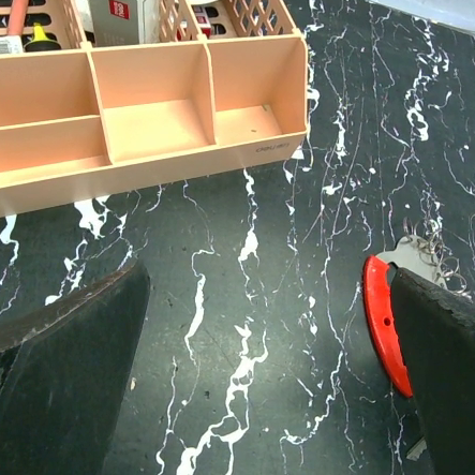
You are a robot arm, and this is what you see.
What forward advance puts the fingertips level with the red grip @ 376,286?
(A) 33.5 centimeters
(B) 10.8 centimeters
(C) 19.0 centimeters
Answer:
(B) 10.8 centimeters
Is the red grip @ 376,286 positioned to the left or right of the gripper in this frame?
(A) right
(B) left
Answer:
(A) right
